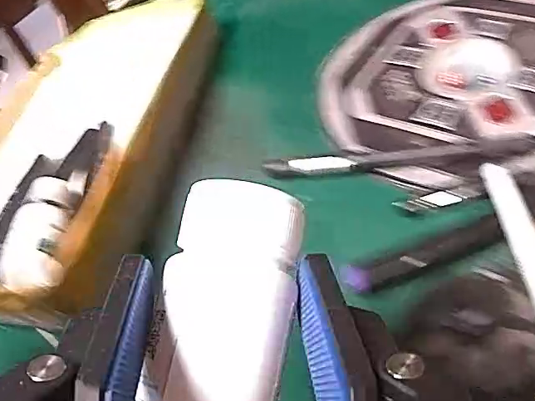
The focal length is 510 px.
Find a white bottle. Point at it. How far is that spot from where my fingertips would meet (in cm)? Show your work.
Where the fingertips would meet: at (230, 275), depth ≈ 12.9 cm
White bottle: at (225, 312), depth ≈ 10.7 cm
Ahead = object depth - fingertip depth = 10.7 - 12.9 = -2.2 cm
Right of the fingertips ≈ -0.1 cm
Down from the fingertips ≈ 0.2 cm
Straight-line distance = √(ahead² + right² + down²) = √((-2.2)² + (-0.1)² + 0.2²) = 2.2 cm
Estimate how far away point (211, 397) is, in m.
0.103
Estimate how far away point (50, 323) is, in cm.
25.1
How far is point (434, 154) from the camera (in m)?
0.250
